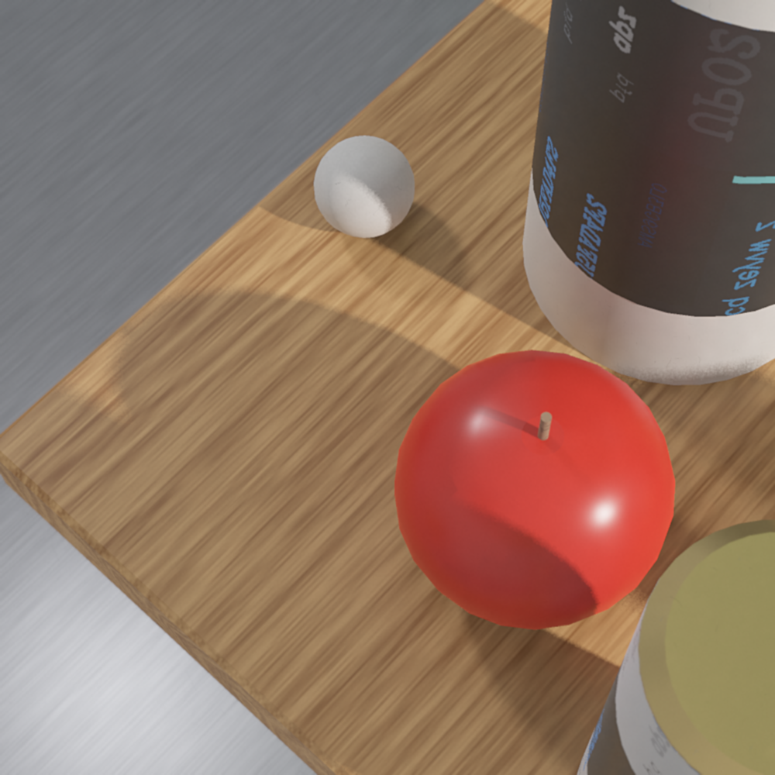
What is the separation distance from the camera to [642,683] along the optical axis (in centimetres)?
28.3

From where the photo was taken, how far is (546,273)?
44.5cm

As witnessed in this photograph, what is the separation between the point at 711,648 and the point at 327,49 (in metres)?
1.447

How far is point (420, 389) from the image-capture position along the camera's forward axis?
0.453 m

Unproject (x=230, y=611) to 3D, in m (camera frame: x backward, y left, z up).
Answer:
(-0.425, 0.041, -0.059)

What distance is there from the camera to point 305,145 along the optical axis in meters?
1.615

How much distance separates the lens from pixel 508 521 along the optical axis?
372 mm

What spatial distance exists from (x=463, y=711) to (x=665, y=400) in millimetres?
106

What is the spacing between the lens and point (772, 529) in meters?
0.291

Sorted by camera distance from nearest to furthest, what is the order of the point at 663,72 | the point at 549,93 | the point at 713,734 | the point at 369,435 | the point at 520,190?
the point at 713,734, the point at 663,72, the point at 549,93, the point at 369,435, the point at 520,190

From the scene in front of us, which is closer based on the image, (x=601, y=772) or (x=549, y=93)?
(x=601, y=772)

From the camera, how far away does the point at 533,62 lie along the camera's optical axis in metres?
0.503

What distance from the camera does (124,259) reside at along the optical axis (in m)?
1.559

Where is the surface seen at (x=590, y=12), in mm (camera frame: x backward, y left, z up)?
(-343, -43, 80)

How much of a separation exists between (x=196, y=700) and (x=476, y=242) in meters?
0.963

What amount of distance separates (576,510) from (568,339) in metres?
0.096

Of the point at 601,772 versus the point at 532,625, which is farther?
the point at 532,625

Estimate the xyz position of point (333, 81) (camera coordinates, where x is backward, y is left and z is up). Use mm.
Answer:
(-1649, 55, 313)

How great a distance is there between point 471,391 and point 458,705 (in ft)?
0.278

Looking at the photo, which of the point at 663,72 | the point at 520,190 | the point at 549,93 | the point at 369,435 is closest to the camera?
the point at 663,72

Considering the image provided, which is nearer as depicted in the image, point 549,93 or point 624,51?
point 624,51

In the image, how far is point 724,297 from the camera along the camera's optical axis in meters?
0.408

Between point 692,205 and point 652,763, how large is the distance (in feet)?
0.449
